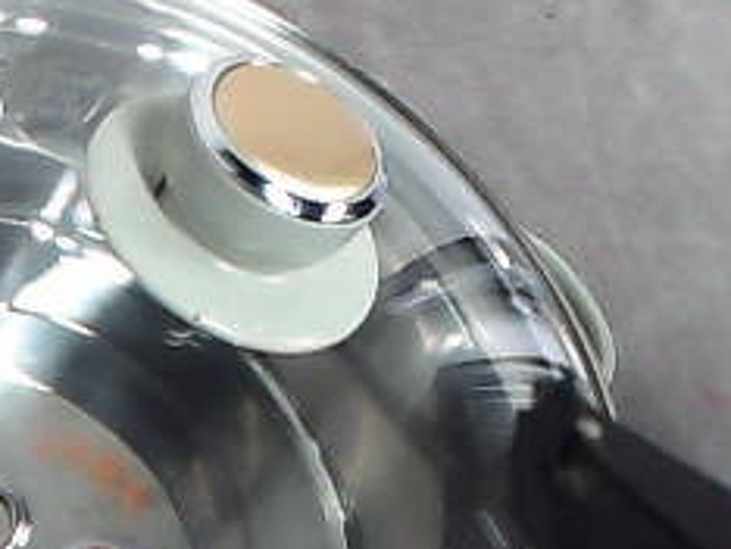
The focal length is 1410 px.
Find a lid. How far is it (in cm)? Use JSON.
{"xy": [70, 366], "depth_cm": 41.1}
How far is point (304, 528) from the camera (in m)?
0.387
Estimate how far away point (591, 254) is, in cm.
66.4
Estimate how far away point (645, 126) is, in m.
0.771
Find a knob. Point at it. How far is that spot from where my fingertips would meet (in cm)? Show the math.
Where the fingertips would meet: pixel (185, 434), depth ~ 13.3 cm
Knob: pixel (273, 179), depth ~ 27.9 cm
Forward = object depth - fingertip depth = 27.9 - 13.3 = 14.6 cm
Right of the fingertips ~ 1.7 cm
Down from the fingertips ~ -2.1 cm
Straight-line distance = sqrt(forward**2 + right**2 + down**2) = sqrt(14.6**2 + 1.7**2 + (-2.1)**2) = 14.8 cm
